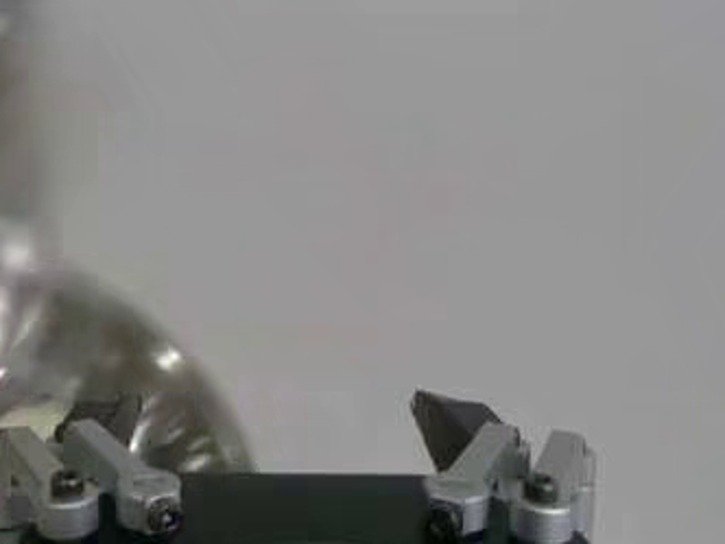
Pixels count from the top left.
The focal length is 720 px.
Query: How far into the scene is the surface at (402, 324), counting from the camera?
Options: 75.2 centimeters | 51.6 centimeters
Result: 51.6 centimeters
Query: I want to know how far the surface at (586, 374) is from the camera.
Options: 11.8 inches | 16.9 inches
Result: 16.9 inches
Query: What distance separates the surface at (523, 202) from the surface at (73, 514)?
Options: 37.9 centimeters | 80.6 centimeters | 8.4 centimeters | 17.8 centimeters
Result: 37.9 centimeters
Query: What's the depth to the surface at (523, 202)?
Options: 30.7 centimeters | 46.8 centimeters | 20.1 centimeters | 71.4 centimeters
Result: 46.8 centimeters
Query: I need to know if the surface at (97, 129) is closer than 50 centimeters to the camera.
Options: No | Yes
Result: No
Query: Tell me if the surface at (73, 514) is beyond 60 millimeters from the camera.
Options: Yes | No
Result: Yes
